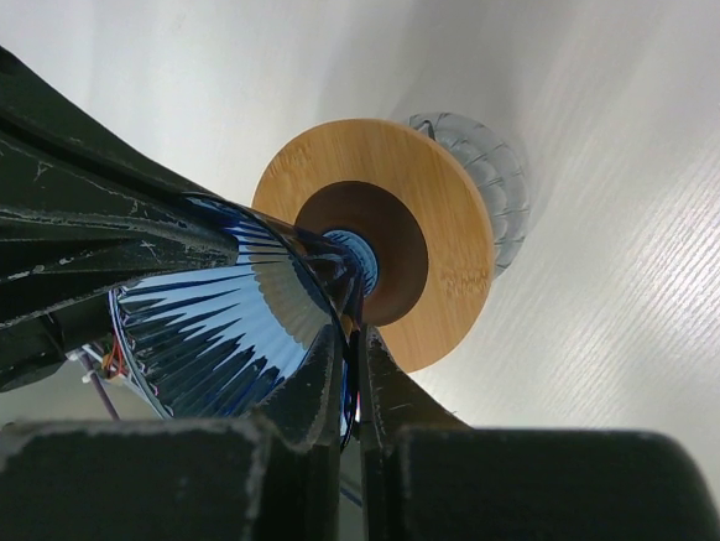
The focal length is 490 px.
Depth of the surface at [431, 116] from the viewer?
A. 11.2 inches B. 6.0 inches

A

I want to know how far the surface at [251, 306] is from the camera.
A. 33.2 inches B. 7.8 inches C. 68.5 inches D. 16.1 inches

B

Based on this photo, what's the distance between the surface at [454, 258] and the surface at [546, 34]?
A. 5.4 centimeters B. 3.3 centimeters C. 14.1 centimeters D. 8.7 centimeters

C

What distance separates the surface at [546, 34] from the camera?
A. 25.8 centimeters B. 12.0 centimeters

A

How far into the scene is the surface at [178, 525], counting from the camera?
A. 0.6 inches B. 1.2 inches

B

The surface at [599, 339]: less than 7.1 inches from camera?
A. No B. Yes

A

